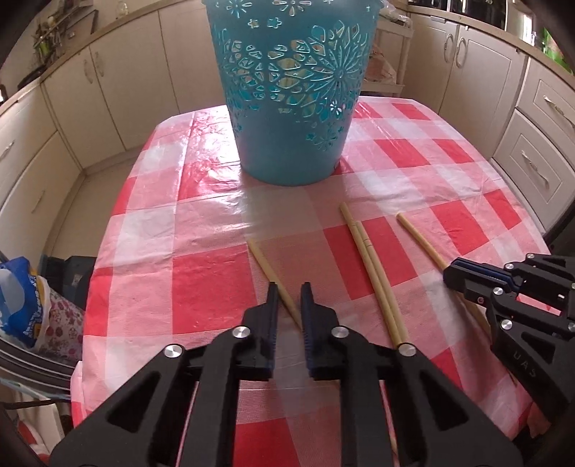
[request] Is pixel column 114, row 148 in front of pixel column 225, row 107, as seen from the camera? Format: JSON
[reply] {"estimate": false}
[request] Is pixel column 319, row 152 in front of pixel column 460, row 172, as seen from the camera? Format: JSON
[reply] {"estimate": true}
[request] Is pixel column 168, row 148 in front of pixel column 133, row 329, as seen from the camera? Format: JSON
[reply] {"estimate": false}
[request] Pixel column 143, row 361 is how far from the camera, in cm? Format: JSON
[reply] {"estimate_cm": 9.7}
